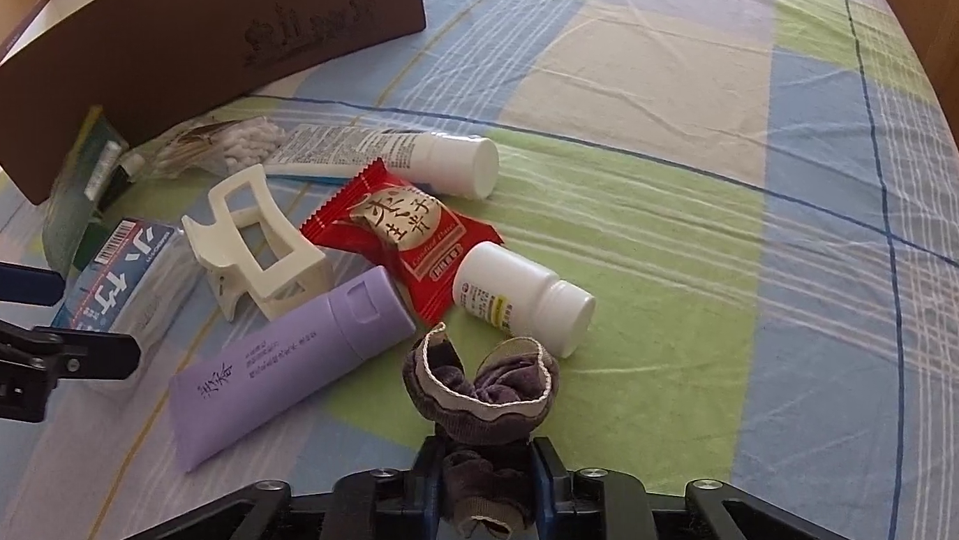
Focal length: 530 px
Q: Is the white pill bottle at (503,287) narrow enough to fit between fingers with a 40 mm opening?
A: yes
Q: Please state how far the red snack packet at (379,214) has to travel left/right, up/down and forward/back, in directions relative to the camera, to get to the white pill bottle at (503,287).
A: right 49 mm / down 31 mm / back 15 mm
